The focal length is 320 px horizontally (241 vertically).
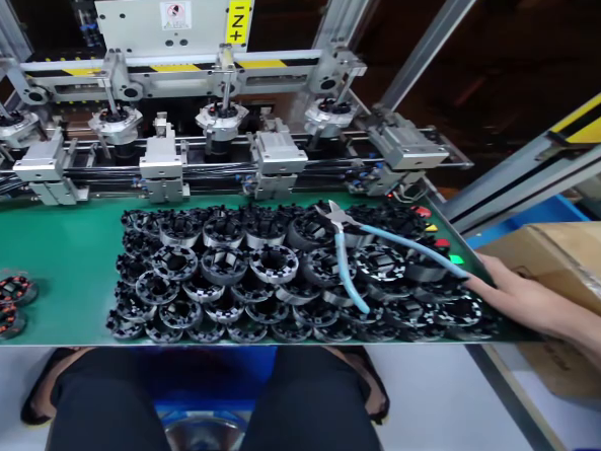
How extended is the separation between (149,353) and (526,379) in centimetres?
92.8

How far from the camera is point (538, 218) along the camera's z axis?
1.427 metres

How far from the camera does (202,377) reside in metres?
1.046

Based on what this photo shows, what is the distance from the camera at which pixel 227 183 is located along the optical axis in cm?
60.8

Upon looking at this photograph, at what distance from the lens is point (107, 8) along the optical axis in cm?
37.2

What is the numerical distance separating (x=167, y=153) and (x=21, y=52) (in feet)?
3.052

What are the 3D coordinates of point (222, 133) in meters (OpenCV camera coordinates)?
(-0.125, -0.206, 0.522)

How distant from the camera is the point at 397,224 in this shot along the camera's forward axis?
46.7 centimetres

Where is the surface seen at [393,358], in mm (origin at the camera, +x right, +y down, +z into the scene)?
(216, 477, 1118)

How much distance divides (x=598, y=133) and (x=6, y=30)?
1.307 metres

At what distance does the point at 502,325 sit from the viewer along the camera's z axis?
0.535 meters

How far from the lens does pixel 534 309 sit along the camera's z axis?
53.5 centimetres

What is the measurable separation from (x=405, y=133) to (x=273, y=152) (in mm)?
203

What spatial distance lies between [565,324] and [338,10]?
1090 millimetres

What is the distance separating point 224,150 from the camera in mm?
584

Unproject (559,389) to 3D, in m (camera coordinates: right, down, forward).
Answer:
(0.309, 0.279, 0.631)

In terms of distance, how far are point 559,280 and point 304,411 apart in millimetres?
416

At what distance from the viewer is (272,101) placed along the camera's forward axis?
0.970 metres
